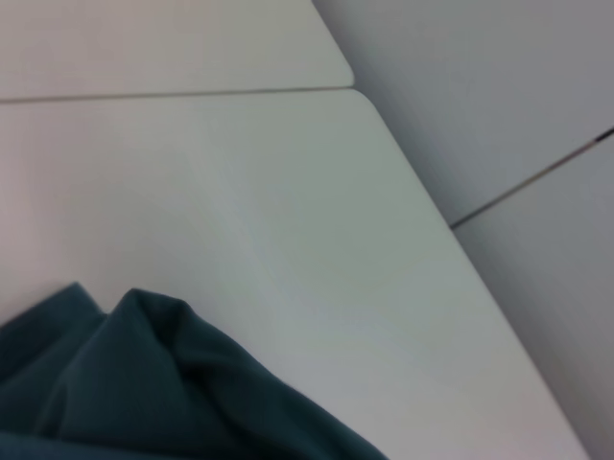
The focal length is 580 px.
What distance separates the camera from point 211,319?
1.281ft

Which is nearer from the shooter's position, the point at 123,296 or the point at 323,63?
the point at 123,296

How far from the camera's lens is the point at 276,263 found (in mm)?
459

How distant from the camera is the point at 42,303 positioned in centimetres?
32.4

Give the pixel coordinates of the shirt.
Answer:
[144, 383]

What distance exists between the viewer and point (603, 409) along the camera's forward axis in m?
0.645

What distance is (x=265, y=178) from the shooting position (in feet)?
1.639

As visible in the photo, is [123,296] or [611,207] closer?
[123,296]

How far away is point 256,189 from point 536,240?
13.17 inches

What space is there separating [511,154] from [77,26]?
0.443m

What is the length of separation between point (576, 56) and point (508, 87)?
0.069 m

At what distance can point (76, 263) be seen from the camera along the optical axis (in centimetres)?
34.9

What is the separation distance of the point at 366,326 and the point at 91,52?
30.5 cm

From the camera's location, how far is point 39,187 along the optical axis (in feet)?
1.177

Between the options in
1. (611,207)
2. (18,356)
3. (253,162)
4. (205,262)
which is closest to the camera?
(18,356)

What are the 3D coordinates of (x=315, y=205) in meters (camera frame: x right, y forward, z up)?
(0.013, 0.526, 0.026)

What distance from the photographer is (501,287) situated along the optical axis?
2.212 ft

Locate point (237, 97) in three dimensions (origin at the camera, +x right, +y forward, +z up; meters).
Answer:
(-0.057, 0.529, 0.124)
